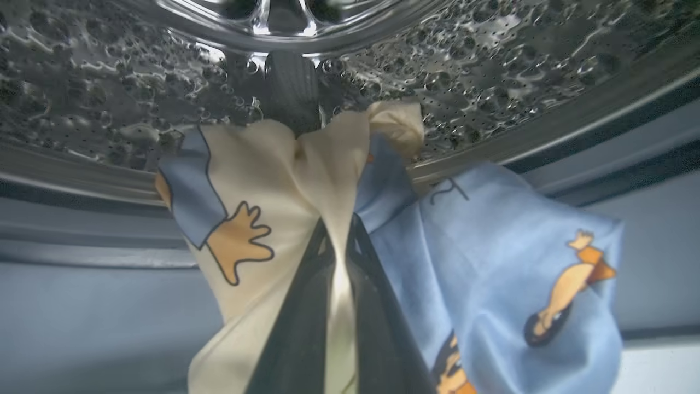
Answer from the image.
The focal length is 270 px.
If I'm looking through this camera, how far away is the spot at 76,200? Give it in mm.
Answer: About 133 mm from the camera.
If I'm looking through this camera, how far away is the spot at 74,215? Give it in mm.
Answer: About 131 mm from the camera.
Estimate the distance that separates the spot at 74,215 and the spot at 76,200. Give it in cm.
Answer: approx 0.8 cm
